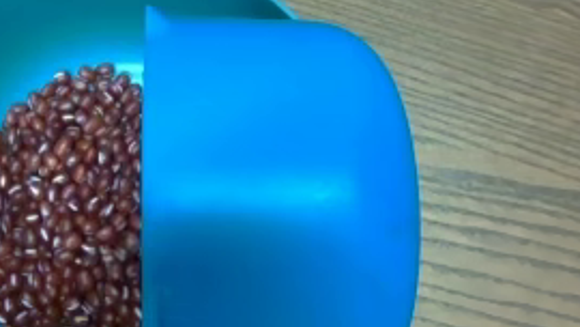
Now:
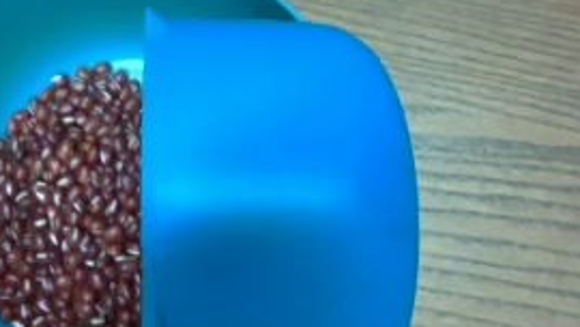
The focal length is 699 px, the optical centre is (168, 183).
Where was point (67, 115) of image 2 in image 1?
[67, 112]
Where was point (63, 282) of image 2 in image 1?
[50, 280]
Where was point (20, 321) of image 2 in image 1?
[2, 315]
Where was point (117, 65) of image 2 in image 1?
[119, 68]
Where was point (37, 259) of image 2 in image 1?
[26, 254]
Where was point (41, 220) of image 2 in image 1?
[33, 215]
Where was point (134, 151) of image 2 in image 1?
[132, 155]
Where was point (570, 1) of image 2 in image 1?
[560, 47]
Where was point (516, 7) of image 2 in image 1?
[509, 48]
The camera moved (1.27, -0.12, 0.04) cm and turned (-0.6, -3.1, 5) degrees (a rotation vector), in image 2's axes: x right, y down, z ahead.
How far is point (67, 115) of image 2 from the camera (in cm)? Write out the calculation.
Match in image 1: (67, 112)
Lens distortion: small
With the camera's turn undone = (67, 112) rotated by (0.6, 3.1, -5) degrees = (99, 112)
Parallax in x = 99 - 67 = 32 px
Pixels from centre = 99 - 168 = -69 px
Depth = (focal length * move right - pixels from centre * move ahead) / parallax = (699 * 1.27 - (-69) * 0.04) / 32 = (887.73 - (-2.76)) / 32 = 890.49 / 32 = 27.8 cm
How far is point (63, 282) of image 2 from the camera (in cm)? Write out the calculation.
Match in image 1: (50, 280)
Lens distortion: small
With the camera's turn undone = (50, 280) rotated by (0.6, 3.1, -5) degrees = (97, 280)
Parallax in x = 97 - 63 = 34 px
Pixels from centre = 97 - 168 = -71 px
Depth = (focal length * move right - pixels from centre * move ahead) / parallax = (699 * 1.27 - (-71) * 0.04) / 34 = (887.73 - (-2.84)) / 34 = 890.57 / 34 = 26.2 cm
